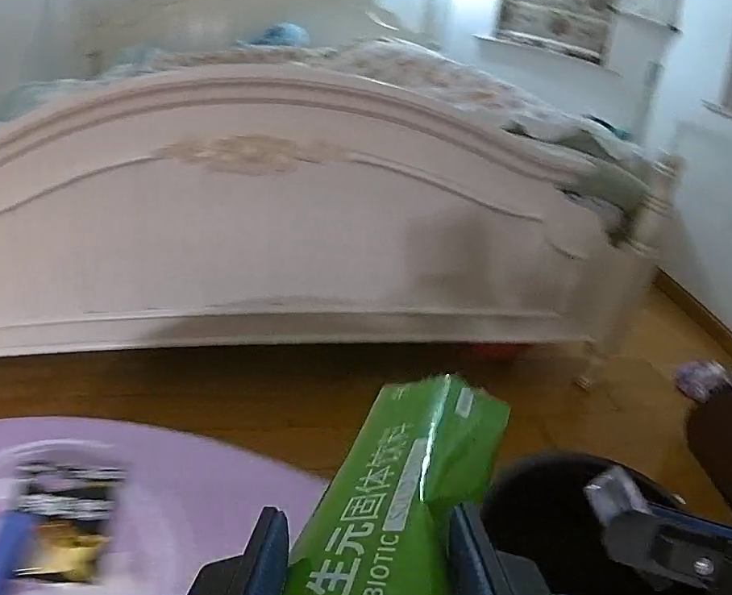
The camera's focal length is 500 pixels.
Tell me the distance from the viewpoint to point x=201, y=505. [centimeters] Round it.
21 centimeters

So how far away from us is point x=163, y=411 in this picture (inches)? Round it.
40 inches

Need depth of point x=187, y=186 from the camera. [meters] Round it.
0.85 meters

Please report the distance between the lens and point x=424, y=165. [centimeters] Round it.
93 centimeters

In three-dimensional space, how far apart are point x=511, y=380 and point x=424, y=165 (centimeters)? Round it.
67 centimeters

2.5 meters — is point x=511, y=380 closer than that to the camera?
yes

